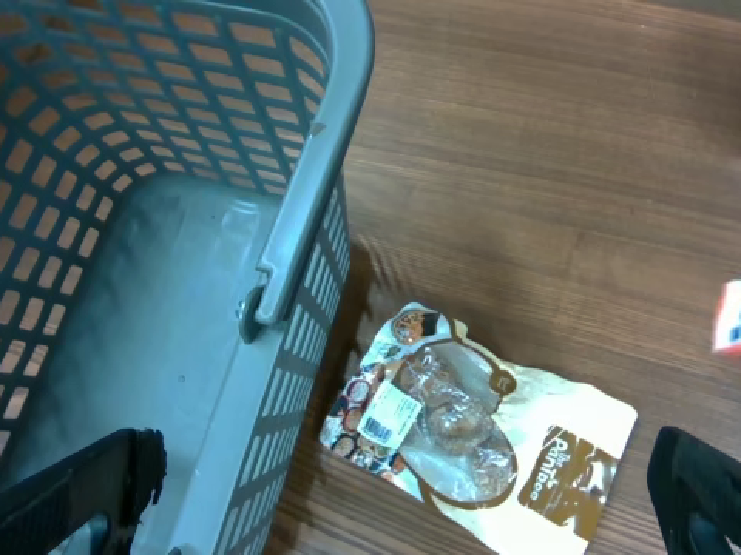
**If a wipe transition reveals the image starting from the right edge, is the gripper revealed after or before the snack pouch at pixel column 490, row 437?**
After.

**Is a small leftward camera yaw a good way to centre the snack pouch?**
No.

